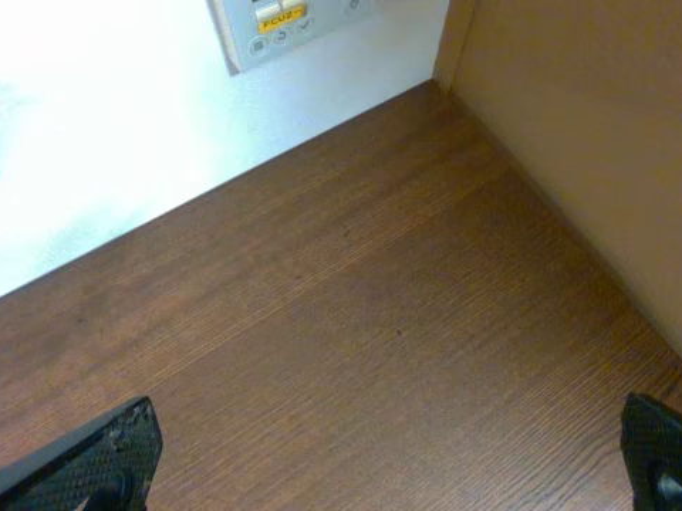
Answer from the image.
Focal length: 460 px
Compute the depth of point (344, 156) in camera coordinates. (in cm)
49.7 cm
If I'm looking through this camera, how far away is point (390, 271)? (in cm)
44.5 cm
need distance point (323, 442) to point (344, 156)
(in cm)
28.5 cm
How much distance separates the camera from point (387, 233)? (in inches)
18.2 in
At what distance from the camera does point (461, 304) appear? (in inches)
17.0 in
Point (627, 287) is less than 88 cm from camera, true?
yep
